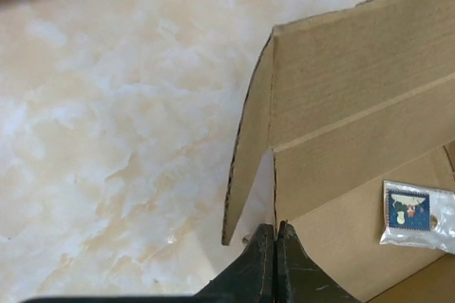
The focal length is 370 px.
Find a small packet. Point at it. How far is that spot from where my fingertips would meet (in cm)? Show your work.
Where the fingertips would meet: pixel (276, 233), depth ~ 14.9 cm
Small packet: pixel (425, 217), depth ~ 29.0 cm
Forward = object depth - fingertip depth = 29.0 - 14.9 = 14.1 cm
Right of the fingertips ~ 11.7 cm
Down from the fingertips ~ 0.6 cm
Total distance = sqrt(forward**2 + right**2 + down**2) = sqrt(14.1**2 + 11.7**2 + 0.6**2) = 18.3 cm
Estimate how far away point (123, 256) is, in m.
0.25
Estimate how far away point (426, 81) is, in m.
0.15
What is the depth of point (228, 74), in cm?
27.6
